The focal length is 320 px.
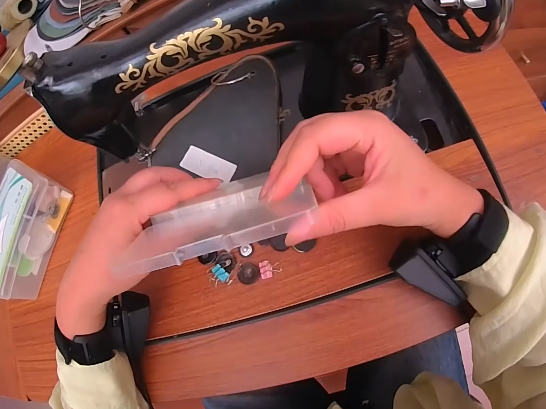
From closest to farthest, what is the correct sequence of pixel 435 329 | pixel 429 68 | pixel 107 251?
1. pixel 107 251
2. pixel 435 329
3. pixel 429 68

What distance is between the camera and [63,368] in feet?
0.670

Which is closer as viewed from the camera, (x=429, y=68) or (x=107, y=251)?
(x=107, y=251)

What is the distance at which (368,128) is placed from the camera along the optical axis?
17.6 centimetres

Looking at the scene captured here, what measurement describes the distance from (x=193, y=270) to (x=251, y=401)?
0.254 meters

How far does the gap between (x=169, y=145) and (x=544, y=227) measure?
361 mm

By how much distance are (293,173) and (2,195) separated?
389 millimetres

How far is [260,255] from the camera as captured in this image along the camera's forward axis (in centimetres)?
29.2

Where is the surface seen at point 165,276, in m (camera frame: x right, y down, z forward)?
(-0.111, 0.074, 0.305)

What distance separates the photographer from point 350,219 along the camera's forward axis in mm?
175

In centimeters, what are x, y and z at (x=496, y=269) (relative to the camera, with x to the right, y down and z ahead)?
(15.4, 4.3, 17.4)

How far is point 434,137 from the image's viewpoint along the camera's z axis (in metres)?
0.310

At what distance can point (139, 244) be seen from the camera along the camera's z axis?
22.3cm

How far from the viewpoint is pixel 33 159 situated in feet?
1.345

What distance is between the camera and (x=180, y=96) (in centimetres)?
38.6

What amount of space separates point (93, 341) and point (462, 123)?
418 millimetres

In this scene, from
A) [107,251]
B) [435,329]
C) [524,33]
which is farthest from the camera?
[524,33]

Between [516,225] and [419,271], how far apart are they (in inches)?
3.26

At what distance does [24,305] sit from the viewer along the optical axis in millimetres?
340

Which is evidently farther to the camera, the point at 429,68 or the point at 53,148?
the point at 53,148

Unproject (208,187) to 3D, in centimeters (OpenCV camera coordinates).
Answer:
(-5.3, -1.4, 25.7)

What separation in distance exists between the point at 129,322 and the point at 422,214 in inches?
9.89
